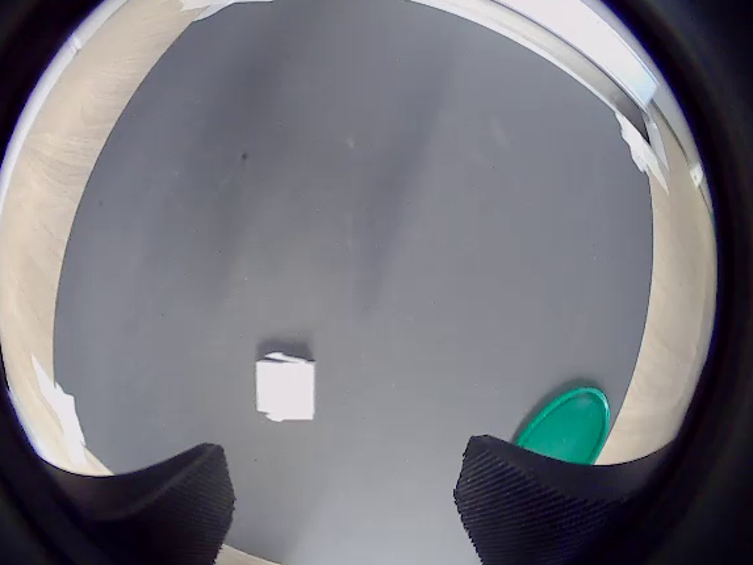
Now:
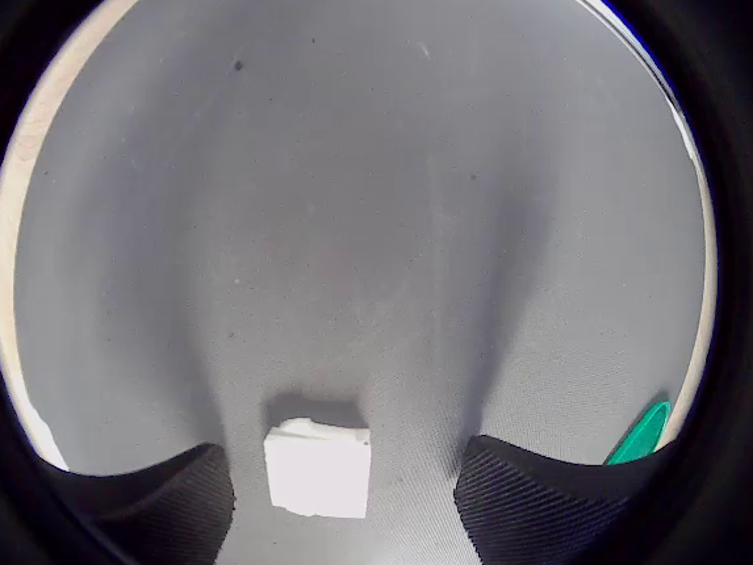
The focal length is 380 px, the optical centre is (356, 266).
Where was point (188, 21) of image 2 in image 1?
[207, 109]
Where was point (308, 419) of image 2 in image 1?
[281, 353]
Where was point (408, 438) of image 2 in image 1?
[338, 369]
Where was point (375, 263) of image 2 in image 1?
[317, 269]
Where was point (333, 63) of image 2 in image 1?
[298, 157]
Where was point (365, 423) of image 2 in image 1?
[313, 358]
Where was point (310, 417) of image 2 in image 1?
[282, 351]
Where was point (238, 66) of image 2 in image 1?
[244, 156]
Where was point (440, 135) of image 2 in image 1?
[355, 200]
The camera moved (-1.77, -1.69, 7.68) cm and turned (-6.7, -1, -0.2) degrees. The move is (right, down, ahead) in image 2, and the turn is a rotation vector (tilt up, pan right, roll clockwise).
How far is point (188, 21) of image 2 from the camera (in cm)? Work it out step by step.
Same point in image 1: (207, 109)
Lens distortion: too large to triangulate
Estimated depth ≈ 8.2 cm
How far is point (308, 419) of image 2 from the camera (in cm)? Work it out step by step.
Same point in image 1: (281, 353)
Lens distortion: too large to triangulate
Estimated depth ≈ 8.0 cm
